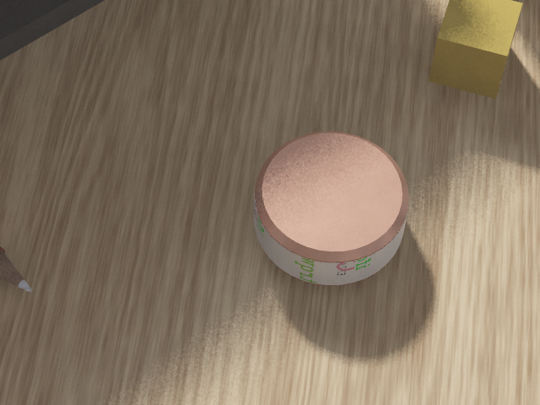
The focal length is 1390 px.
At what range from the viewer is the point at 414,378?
74.3cm

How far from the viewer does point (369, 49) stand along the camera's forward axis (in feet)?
2.821

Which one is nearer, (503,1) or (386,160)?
(386,160)

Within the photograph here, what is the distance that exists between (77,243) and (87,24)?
157 millimetres

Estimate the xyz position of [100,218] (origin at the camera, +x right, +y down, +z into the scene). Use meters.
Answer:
(-0.096, 0.009, 0.792)

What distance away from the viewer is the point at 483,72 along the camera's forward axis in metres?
0.825

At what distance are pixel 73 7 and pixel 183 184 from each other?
14.2 cm

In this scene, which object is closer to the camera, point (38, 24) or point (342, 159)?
point (342, 159)

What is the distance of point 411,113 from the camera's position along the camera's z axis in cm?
83.5

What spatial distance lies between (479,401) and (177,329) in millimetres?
166

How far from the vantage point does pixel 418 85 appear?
846mm

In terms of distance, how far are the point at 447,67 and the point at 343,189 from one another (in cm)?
11.9

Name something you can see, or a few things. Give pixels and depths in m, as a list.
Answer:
- cube (475, 45): 0.810 m

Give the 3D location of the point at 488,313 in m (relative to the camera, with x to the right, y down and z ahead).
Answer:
(0.120, 0.061, 0.764)

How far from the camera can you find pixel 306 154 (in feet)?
2.543

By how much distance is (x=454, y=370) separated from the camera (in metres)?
0.746

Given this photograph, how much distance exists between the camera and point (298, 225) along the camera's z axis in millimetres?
751
